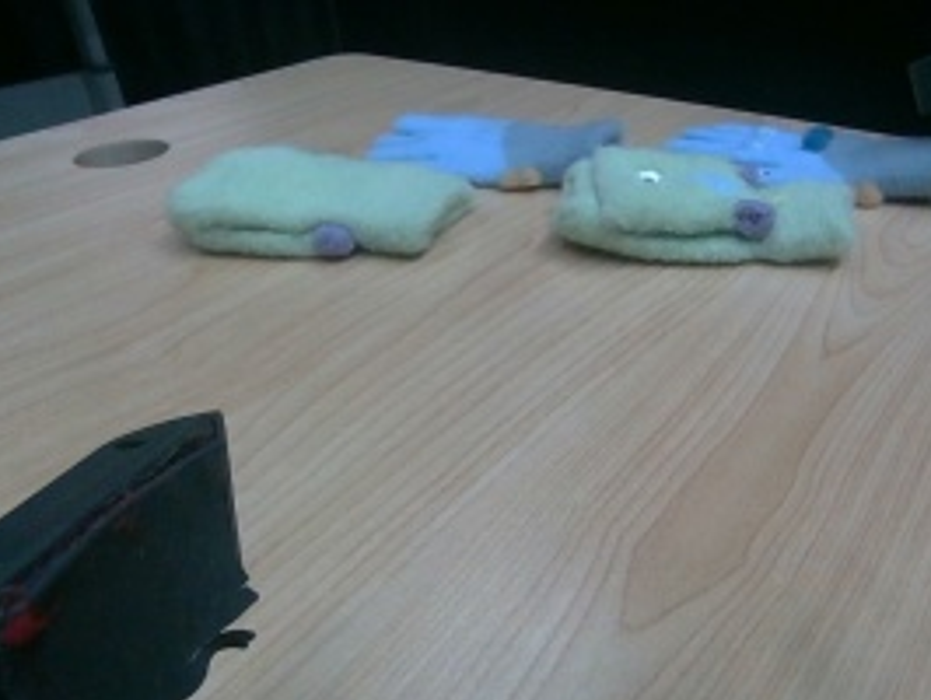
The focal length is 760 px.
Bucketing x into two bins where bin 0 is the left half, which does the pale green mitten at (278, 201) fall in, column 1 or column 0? Column 0.
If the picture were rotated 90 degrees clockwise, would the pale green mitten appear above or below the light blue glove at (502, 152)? Above.
